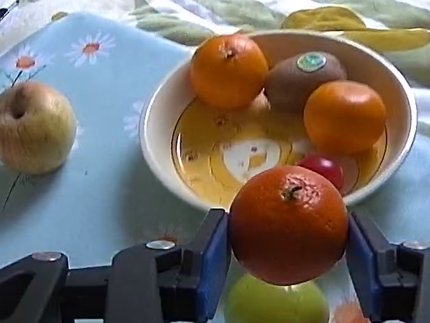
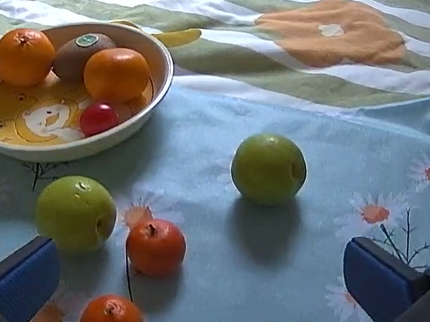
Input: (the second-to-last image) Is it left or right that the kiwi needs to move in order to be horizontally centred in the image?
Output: left
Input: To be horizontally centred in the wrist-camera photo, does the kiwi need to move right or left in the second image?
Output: right
